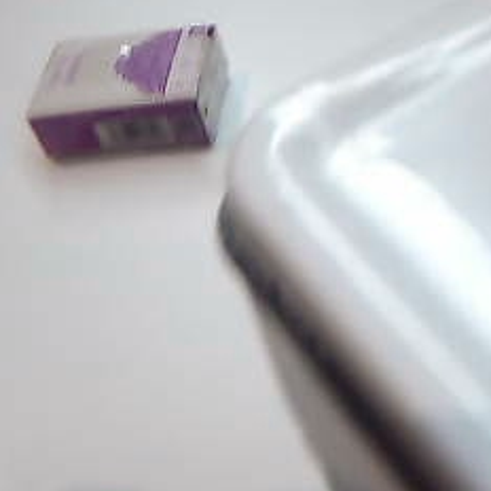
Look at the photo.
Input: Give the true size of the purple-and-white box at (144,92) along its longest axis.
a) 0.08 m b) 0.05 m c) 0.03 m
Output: a
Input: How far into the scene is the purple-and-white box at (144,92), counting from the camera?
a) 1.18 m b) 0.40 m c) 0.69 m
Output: b
